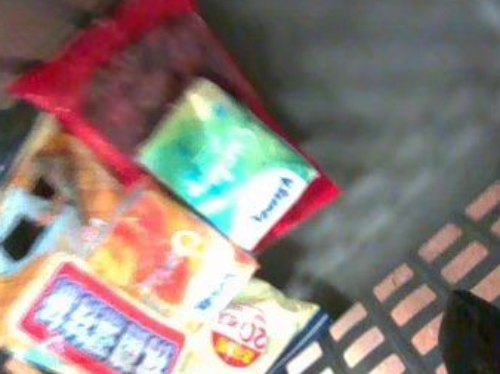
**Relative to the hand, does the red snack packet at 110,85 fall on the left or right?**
I'd say left.

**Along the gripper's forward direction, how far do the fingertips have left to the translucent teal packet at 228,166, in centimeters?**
Around 13.2 cm to go.

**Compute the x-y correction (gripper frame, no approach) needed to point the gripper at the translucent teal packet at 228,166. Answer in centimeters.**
Move 1.0 cm right and 3.5 cm down.

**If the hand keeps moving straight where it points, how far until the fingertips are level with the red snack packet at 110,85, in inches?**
Still 6.3 in.

